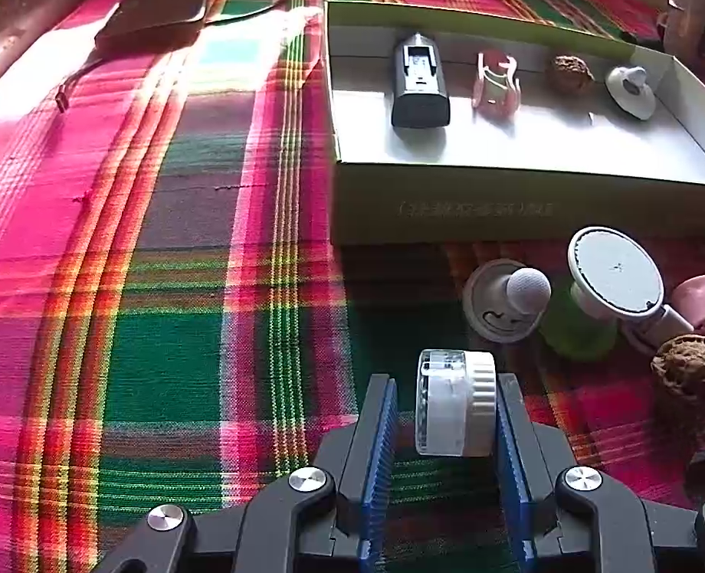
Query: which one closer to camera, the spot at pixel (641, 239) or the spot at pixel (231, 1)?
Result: The spot at pixel (641, 239), I think.
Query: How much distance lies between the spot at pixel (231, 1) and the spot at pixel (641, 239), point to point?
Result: My estimate is 12.9 in.
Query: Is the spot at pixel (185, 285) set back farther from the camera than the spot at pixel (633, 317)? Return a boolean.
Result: true
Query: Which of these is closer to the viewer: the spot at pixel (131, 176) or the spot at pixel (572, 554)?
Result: Closer: the spot at pixel (572, 554)
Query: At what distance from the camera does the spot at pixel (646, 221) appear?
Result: Its depth is about 6.6 in.
